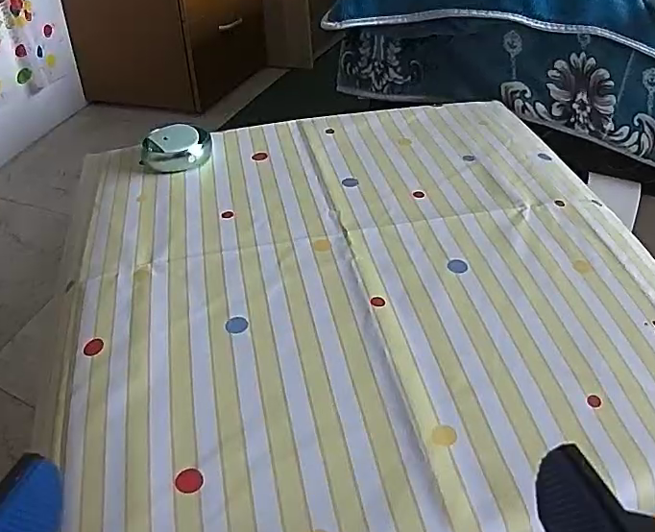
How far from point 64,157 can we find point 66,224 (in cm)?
32.5

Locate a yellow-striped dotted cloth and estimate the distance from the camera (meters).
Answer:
(376,322), 0.370 meters

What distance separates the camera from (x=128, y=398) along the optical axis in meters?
0.331

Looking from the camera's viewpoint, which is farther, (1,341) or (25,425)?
(1,341)

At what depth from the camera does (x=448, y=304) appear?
38.2cm

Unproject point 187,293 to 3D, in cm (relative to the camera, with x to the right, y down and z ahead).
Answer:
(-9.6, 1.9, 40.0)

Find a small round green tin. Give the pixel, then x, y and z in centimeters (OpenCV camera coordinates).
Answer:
[176,149], at (-13.6, -10.7, 51.9)

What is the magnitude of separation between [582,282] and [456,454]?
17.5 centimetres

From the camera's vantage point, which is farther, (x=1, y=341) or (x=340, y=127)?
(x=1, y=341)

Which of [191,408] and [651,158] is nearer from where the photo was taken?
[191,408]

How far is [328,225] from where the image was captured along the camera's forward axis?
0.455 metres

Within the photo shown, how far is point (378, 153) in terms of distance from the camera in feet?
1.776

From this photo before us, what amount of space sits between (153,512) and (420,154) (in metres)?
0.391

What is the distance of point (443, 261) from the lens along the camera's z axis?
1.363 ft

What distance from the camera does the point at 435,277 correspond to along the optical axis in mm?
403

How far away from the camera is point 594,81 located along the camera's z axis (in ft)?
2.136

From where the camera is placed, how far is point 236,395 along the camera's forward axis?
1.085 feet

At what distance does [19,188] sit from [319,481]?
4.406ft

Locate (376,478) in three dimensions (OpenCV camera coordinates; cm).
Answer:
(2.5, 10.7, 28.5)
